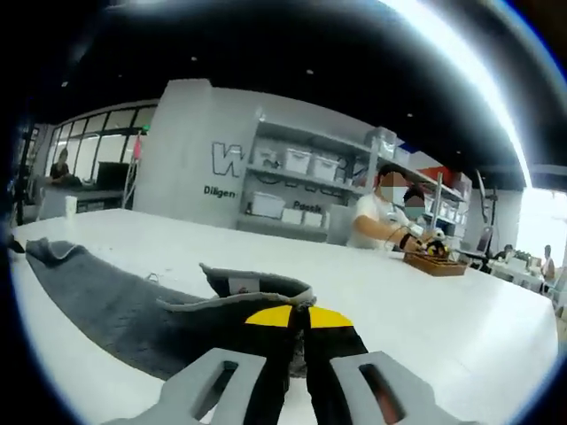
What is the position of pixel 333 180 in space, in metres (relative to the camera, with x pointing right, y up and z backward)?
(0.468, 0.483, -2.172)

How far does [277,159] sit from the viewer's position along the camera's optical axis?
7.067 ft

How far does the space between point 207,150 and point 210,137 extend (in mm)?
204

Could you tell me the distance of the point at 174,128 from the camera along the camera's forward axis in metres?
2.063

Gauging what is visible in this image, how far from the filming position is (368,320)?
30.1cm

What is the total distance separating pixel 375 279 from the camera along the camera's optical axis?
0.555m

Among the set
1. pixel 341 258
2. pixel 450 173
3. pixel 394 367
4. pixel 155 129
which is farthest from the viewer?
pixel 450 173

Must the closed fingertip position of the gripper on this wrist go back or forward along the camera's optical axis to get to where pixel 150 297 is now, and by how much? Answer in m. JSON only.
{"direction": "forward", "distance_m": 0.083}

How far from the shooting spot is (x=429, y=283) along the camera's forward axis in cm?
55.0

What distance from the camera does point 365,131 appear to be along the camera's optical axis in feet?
9.183

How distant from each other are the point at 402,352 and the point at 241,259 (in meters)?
0.468

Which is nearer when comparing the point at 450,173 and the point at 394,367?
the point at 394,367

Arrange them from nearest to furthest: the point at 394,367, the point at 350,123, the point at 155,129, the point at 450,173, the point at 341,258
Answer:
the point at 394,367, the point at 341,258, the point at 155,129, the point at 350,123, the point at 450,173

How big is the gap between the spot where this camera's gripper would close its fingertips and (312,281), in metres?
0.364

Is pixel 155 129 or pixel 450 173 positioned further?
pixel 450 173

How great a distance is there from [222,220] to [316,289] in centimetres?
235.5

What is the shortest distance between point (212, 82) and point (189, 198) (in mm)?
1884

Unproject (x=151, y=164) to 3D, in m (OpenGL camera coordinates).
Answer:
(-2.036, 0.803, -2.002)

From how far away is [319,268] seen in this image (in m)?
0.583

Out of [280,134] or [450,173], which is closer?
[280,134]

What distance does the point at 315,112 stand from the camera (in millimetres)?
2579

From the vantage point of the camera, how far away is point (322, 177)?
211.8cm

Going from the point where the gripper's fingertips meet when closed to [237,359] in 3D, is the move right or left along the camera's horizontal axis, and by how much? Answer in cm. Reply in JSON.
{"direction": "left", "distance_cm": 3.3}

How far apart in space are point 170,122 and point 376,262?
9.814 ft

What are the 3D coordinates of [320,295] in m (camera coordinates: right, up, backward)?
(0.058, -0.168, -0.396)

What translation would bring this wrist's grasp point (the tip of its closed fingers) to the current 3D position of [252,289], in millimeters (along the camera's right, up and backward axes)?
(-49, -7, -29)

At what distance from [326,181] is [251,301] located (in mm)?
2074
